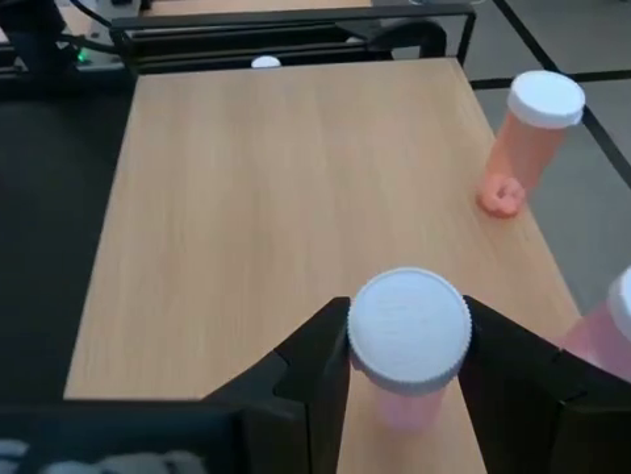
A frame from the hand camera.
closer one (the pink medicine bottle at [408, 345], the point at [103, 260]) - the pink medicine bottle at [408, 345]
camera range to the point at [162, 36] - 20.5 in
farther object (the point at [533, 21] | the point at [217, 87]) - the point at [533, 21]
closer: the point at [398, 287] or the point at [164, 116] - the point at [398, 287]
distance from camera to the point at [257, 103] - 9.7 in
